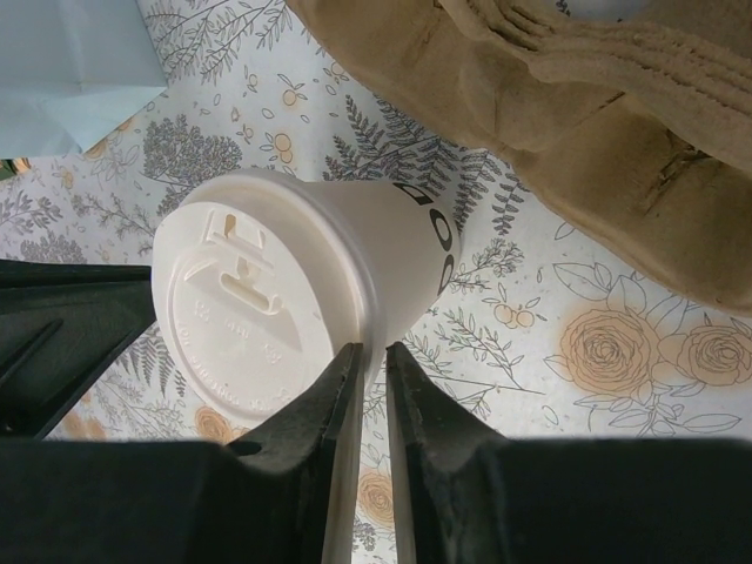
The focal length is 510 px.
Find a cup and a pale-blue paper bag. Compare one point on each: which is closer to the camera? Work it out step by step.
Cup: at (301, 267), depth ≈ 14.1 cm
Pale-blue paper bag: at (14, 76), depth ≈ 24.5 cm
Compare the depths: 14.1 < 24.5
Closer: cup
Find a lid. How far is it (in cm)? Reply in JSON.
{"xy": [246, 335], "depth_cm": 16.4}
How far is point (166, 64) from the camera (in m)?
0.308
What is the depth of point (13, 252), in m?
0.468
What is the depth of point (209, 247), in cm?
15.7
